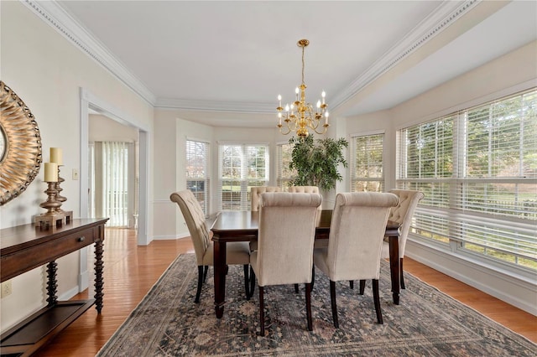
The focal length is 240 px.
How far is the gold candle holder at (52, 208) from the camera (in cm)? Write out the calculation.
Endpoints: (50, 181), (50, 229)
Physical size ≈ 36.6 cm
Apparent size = 229 - 181 = 48 px
Depth = focal length · physical size / apparent size = 240 · 36.6 / 48 = 183.0 cm
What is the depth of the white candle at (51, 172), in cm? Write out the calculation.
Endpoints: (51, 162), (51, 182)
Physical size ≈ 15.6 cm
Apparent size = 182 - 162 = 20 px
Depth = focal length · physical size / apparent size = 240 · 15.6 / 20 = 187.2 cm
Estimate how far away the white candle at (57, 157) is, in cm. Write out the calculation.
Endpoints: (58, 147), (58, 165)
Physical size ≈ 14.6 cm
Apparent size = 165 - 147 = 18 px
Depth = focal length · physical size / apparent size = 240 · 14.6 / 18 = 194.7 cm
